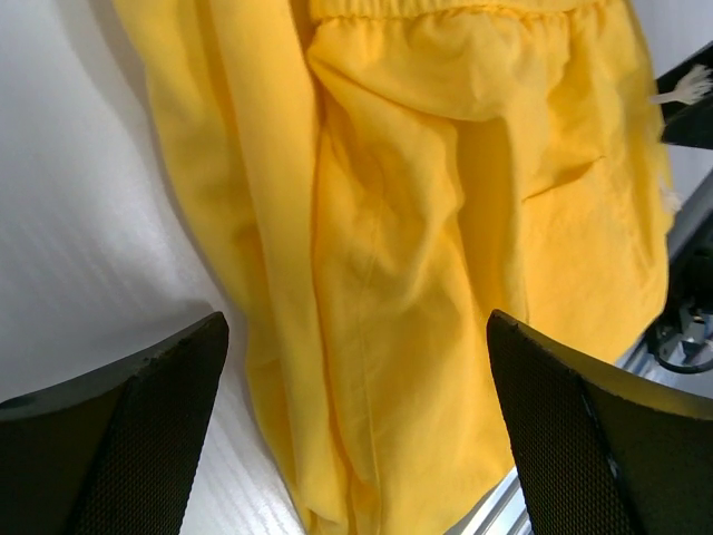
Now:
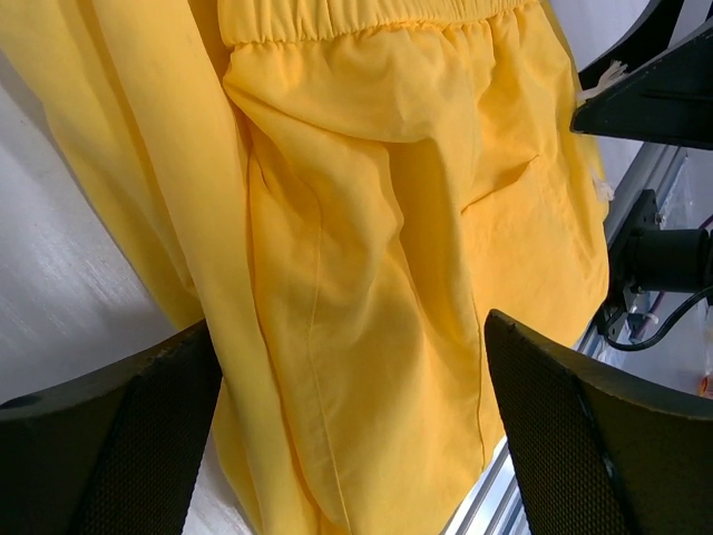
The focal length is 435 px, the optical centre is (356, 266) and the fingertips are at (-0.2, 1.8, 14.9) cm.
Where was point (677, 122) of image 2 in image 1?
out of view
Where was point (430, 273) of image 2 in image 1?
[484, 255]
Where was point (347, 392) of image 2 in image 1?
[389, 358]
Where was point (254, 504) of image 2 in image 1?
[291, 453]
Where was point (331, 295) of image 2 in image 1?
[385, 264]
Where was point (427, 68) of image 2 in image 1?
[503, 51]
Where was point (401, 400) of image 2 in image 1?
[441, 375]
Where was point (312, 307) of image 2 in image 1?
[366, 274]
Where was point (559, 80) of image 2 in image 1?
[633, 82]
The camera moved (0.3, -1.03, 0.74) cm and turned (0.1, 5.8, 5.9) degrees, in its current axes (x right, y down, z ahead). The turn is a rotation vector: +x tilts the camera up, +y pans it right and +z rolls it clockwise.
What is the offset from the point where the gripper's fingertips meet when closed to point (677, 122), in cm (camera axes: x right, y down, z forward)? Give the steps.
In image 1: out of view, so can't triangulate
Depth: about 22.7 cm
Right of the camera: about 17.2 cm
Down from the camera: about -7.6 cm
Offset = (right, down, depth) - fingertips = (17.2, -7.6, 22.7) - (-0.2, 1.8, 14.9) = (17.4, -9.4, 7.8) cm
Between the fingers? no
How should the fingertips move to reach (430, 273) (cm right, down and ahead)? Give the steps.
In image 1: (484, 255)
Lens distortion: small
Without the rotation = (484, 255) rotated by (-0.1, -5.8, -5.9) degrees = (436, 245)
Parallax in y = 245 - 273 = -28 px
Pixels from centre = 245 - 266 = -21 px
Depth = (focal length * move down - pixels from centre * move ahead) / parallax = (435 * (-1.03) - (-21) * 0.74) / (-28) = (-448.05 - (-15.54)) / (-28) = -432.51 / (-28) = 15.4 cm
Right of the camera = (x - centre x) * depth / focal length = (430 - 356) * 15.4 / 435 = 2.6 cm
Down from the camera = (y - centre y) * depth / focal length = (273 - 266) * 15.4 / 435 = 0.2 cm
Offset = (right, down, depth) - fingertips = (2.6, 0.2, 15.4) - (-0.2, 1.8, 14.9) = (2.8, -1.6, 0.5) cm
Between the fingers? maybe
